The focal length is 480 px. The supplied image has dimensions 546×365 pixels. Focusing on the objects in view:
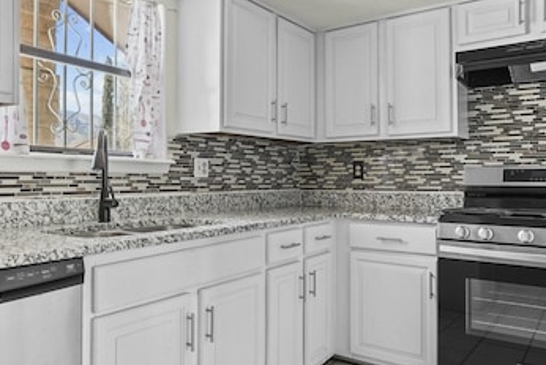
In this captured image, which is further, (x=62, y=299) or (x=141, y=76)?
(x=141, y=76)

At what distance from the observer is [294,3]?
9.56ft

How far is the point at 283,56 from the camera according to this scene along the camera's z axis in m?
3.05

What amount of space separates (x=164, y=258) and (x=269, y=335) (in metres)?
0.84

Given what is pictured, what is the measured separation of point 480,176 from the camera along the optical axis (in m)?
2.76

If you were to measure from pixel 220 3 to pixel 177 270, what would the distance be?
5.00 feet

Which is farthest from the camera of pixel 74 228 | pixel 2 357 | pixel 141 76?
pixel 141 76

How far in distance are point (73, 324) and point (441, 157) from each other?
8.27 ft

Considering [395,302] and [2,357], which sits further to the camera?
[395,302]

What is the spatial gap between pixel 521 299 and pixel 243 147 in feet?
6.09

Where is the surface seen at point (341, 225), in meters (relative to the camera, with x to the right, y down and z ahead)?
(0.42, 0.26, 2.94)

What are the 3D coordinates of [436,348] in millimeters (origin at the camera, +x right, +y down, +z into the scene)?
(878, 894, 2593)

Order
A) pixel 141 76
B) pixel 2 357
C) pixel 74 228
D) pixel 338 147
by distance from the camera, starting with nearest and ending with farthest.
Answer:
pixel 2 357 → pixel 74 228 → pixel 141 76 → pixel 338 147

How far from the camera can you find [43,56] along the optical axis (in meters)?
2.20

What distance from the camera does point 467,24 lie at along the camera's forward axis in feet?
9.24

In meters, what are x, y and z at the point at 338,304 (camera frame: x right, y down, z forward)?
(0.40, 0.75, 2.94)

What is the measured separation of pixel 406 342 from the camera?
2715 mm

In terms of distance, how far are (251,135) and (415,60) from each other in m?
1.14

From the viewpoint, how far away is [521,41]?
8.74ft

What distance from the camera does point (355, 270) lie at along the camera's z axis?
9.46 feet

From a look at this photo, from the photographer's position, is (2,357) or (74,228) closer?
(2,357)

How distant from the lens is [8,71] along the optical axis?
165cm

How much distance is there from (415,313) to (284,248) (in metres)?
0.86
